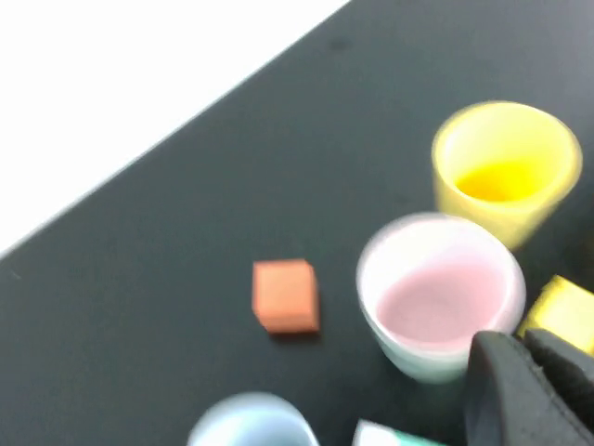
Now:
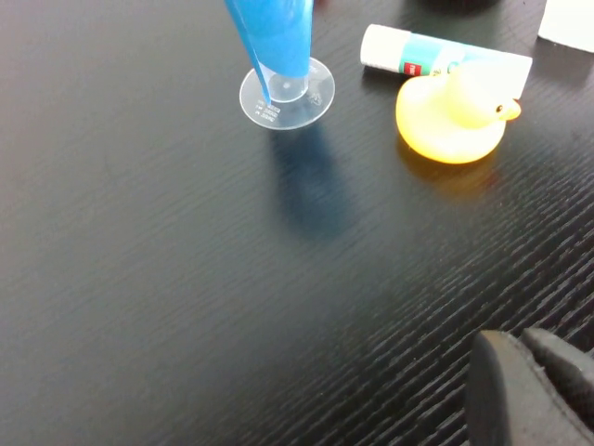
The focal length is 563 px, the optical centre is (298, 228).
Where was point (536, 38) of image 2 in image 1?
hidden
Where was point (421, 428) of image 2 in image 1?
out of view
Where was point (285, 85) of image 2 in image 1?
out of view
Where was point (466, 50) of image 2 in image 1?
out of view
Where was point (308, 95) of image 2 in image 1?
out of view
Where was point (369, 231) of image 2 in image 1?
out of view
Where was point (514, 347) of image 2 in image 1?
on the gripper
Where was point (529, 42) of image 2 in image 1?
hidden
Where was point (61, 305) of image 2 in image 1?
out of view
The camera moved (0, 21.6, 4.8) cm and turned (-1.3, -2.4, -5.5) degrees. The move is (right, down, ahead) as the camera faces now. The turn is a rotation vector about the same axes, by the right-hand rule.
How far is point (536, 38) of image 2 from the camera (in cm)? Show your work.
In image 1: hidden, so can't triangulate
Depth by eye ≈ 30.8 cm
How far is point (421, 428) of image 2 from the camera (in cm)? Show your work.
In image 1: out of view, so can't triangulate
Depth by eye ≈ 21.2 cm
